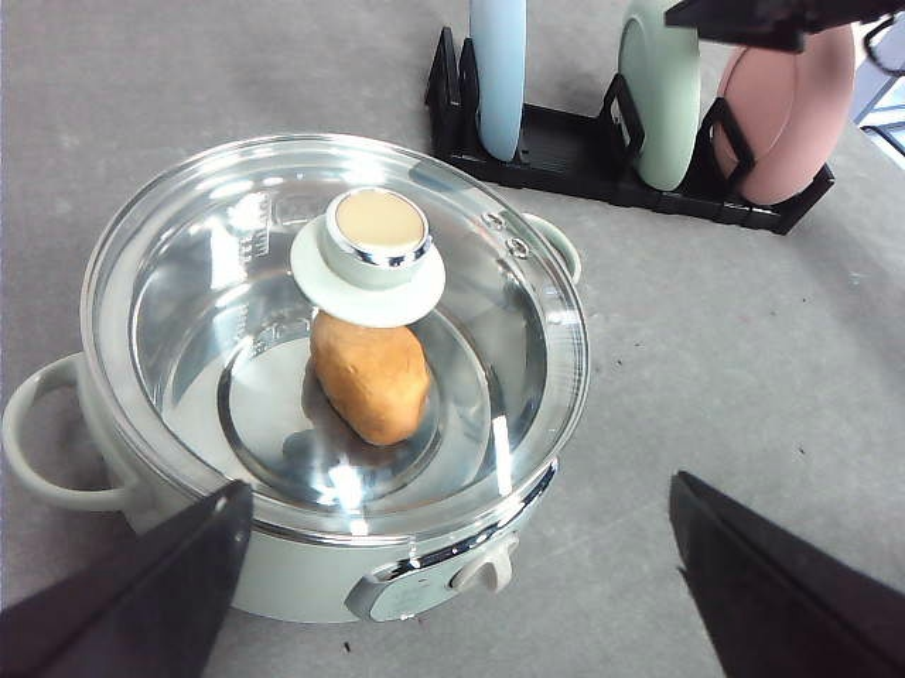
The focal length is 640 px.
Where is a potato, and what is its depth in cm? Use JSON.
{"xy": [372, 373], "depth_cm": 34.1}
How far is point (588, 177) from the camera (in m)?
0.647
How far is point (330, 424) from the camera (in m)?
0.392
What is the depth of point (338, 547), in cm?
25.2
